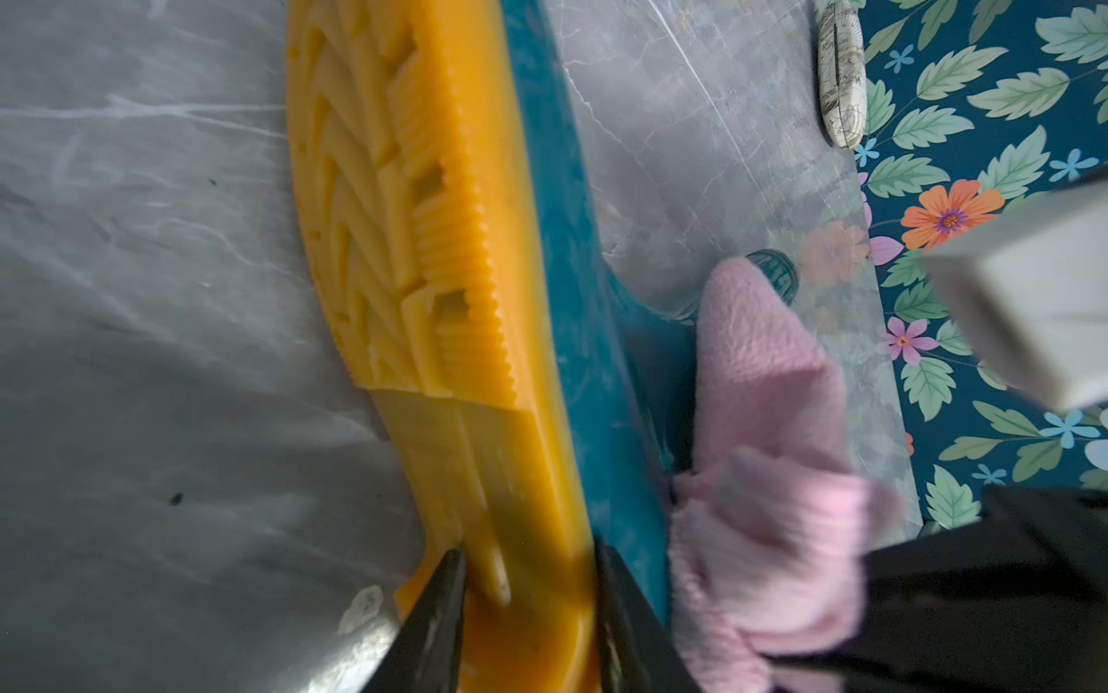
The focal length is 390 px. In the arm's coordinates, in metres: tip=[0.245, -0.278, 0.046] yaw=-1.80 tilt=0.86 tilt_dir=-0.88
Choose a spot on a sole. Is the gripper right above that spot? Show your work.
Sole: at (405, 131)
Where the gripper would land: (537, 566)
Gap right in the picture ≈ -0.044 m
Gap up in the picture ≈ 0.076 m
Picture right, in the arm's axes = (cos(yaw), sin(yaw)) = (cos(-1.80), sin(-1.80)) = (-0.227, -0.974)
Picture up, in the arm's axes = (-sin(yaw), cos(yaw)) = (0.974, -0.227)
Move = gap right * picture right + gap up * picture up = -0.044 * (-0.227, -0.974) + 0.076 * (0.974, -0.227) = (0.084, 0.026) m
Goal = tip + move = (0.245, -0.278) + (0.084, 0.026) = (0.329, -0.252) m
Length of the move = sqrt(0.084^2 + 0.026^2) = 0.088 m
Lined up (within 0.02 m)? 0.088 >= 0.02, so no
